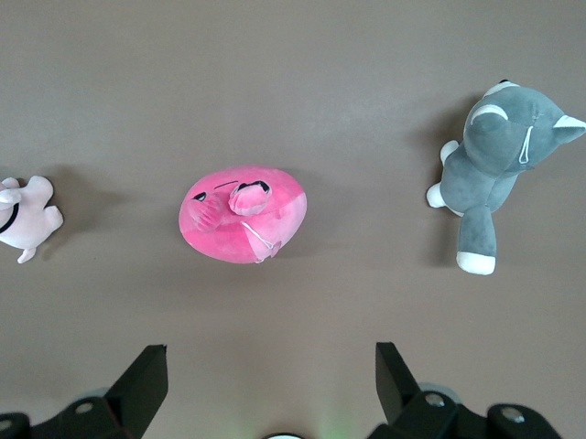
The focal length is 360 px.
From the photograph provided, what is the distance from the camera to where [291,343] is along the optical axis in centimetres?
65.5

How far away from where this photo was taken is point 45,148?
1.968ft

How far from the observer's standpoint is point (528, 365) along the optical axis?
2.143 ft

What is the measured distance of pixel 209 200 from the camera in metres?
0.431

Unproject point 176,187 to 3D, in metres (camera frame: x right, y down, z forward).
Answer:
(-0.204, -0.057, 0.607)

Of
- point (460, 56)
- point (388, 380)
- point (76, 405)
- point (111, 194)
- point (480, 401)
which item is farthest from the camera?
point (480, 401)

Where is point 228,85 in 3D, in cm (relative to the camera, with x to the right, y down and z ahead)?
(-10.9, -22.1, 57.6)

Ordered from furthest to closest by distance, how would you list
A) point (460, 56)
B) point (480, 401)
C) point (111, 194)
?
point (480, 401), point (111, 194), point (460, 56)

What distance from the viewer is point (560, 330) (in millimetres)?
639

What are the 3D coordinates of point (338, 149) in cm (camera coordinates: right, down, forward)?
(7.2, -11.9, 59.1)

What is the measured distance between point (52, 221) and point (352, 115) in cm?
53.7

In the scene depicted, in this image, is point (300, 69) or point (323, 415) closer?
point (300, 69)

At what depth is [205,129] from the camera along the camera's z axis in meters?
0.589

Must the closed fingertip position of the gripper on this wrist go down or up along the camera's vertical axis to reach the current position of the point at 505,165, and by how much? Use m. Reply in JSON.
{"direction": "up", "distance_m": 0.132}

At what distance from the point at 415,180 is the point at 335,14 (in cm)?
29.6

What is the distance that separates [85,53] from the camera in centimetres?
57.1

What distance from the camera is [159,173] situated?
604mm

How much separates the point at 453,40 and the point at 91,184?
2.121 feet

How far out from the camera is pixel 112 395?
0.113 metres

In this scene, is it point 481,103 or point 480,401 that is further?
point 480,401

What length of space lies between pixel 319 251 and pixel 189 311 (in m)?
0.263

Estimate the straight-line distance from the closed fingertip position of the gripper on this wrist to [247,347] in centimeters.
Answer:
53.0

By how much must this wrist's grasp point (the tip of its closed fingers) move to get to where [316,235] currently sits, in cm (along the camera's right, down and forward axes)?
(4.8, -3.4, 45.4)

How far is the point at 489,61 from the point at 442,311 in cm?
42.8

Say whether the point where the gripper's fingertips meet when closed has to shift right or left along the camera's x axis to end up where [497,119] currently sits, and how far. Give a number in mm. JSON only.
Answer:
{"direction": "right", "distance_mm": 258}

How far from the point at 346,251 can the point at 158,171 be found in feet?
1.151

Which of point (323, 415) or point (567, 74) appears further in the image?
point (323, 415)
